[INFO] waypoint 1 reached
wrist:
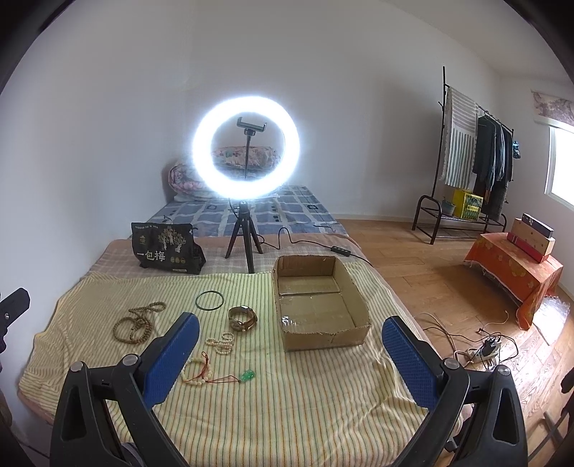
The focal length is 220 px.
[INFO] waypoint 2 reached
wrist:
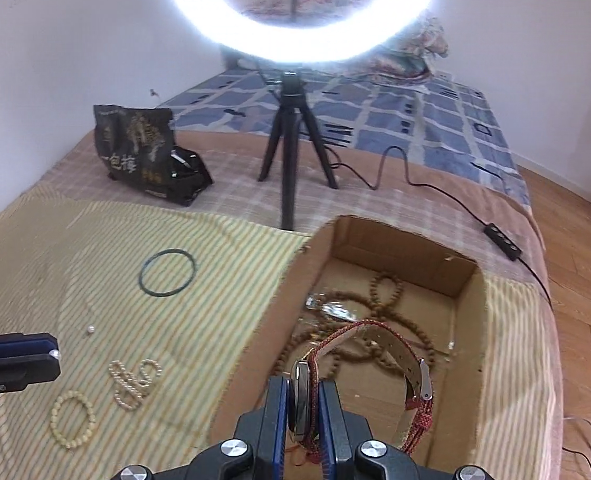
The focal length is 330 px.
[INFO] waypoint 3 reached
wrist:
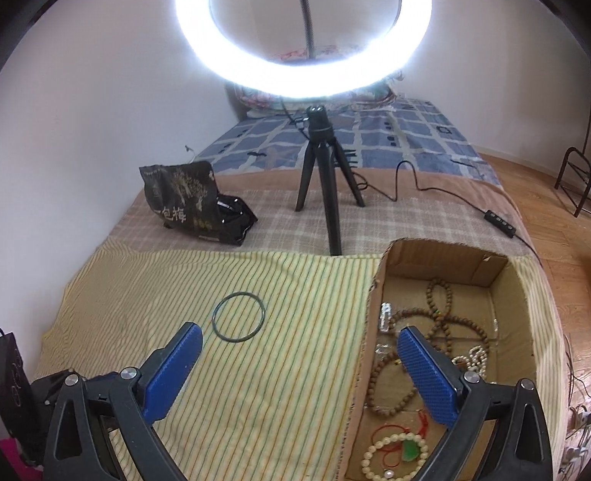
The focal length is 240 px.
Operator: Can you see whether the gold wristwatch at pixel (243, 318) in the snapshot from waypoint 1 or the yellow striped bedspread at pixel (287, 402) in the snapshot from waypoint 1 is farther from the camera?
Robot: The gold wristwatch.
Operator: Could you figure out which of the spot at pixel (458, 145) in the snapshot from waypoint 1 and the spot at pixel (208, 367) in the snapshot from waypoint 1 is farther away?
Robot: The spot at pixel (458, 145) in the snapshot from waypoint 1.
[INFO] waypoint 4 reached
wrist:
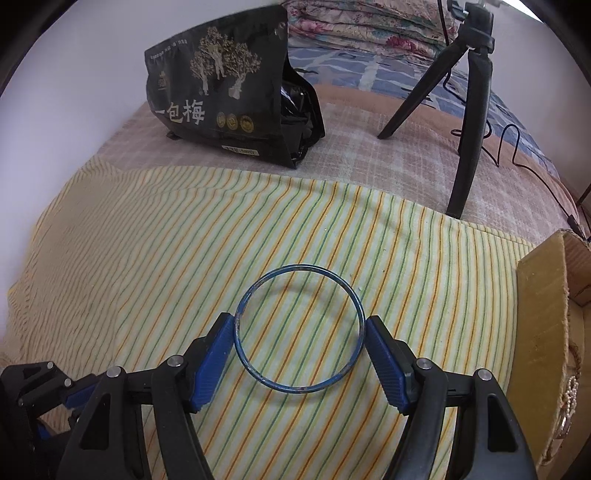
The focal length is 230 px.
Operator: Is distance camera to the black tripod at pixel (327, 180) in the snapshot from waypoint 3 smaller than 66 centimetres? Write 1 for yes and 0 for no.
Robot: 1
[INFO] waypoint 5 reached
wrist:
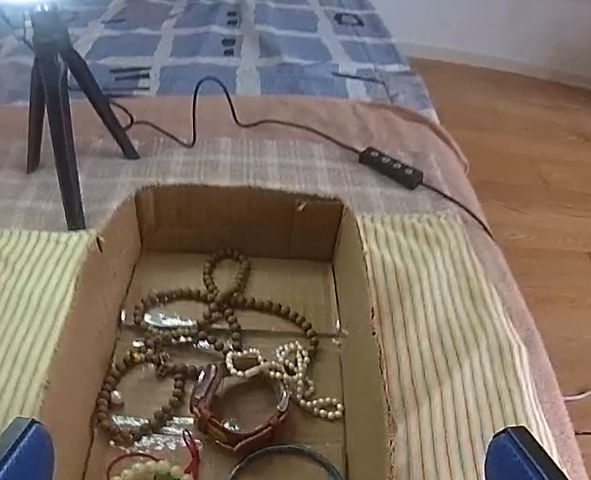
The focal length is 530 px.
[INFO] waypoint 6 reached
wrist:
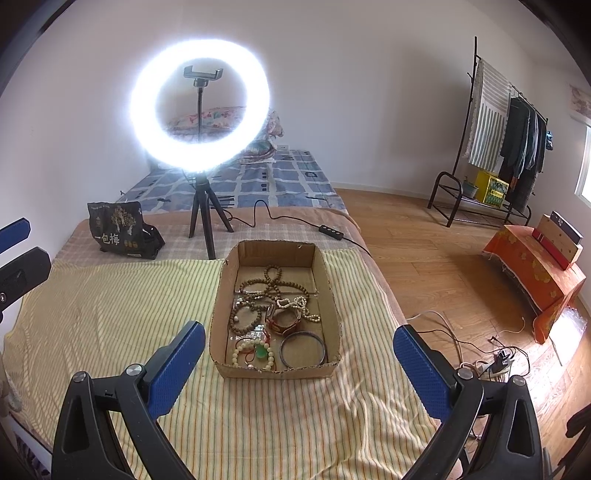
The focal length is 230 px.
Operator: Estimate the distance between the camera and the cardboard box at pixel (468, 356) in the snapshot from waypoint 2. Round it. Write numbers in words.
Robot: Twenty-four centimetres.
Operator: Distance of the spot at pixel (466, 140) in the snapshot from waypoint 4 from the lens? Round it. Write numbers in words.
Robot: Thirteen centimetres.
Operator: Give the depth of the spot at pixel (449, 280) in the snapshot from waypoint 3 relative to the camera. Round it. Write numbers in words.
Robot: Twenty-five centimetres.
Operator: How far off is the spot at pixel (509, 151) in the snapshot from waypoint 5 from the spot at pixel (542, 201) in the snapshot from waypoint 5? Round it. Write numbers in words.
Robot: Twenty-two centimetres.
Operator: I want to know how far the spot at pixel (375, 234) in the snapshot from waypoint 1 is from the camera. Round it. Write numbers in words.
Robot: One hundred seventy-eight centimetres.
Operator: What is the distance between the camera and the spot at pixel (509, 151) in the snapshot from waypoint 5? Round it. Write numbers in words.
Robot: One hundred twenty-nine centimetres.
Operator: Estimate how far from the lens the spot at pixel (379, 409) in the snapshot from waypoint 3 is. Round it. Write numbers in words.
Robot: Seventeen centimetres.
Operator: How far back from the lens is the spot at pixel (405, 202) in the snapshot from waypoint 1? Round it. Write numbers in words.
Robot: Two hundred two centimetres.
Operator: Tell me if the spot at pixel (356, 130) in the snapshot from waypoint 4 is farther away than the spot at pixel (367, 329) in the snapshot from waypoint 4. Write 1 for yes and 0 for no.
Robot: 1
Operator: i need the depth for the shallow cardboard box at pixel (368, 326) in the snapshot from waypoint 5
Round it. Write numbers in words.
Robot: Thirty-one centimetres.
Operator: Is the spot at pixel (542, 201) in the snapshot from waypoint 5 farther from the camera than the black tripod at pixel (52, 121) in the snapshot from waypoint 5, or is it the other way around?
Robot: The spot at pixel (542, 201) in the snapshot from waypoint 5.
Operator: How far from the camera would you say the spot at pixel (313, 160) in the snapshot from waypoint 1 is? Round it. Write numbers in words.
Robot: One hundred seventy-seven centimetres.
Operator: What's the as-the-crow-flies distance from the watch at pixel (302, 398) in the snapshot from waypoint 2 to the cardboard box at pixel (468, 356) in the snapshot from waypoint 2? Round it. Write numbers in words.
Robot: Twenty centimetres.
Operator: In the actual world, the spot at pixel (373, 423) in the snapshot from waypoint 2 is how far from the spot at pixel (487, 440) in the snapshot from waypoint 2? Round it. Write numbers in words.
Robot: Eleven centimetres.
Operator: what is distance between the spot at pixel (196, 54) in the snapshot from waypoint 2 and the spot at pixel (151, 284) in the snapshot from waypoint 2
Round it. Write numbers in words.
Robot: Ninety-five centimetres.
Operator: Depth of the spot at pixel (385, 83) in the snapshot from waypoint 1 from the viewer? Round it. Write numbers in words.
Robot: One hundred forty-four centimetres.
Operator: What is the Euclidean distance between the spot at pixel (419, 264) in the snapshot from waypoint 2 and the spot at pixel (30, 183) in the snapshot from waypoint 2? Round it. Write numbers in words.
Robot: Seventy-seven centimetres.
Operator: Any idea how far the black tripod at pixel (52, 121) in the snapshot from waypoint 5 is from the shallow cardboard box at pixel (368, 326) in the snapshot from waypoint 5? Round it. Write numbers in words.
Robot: Thirty-one centimetres.
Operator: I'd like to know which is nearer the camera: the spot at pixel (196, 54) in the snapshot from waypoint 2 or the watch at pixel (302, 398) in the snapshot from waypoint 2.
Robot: The watch at pixel (302, 398) in the snapshot from waypoint 2.
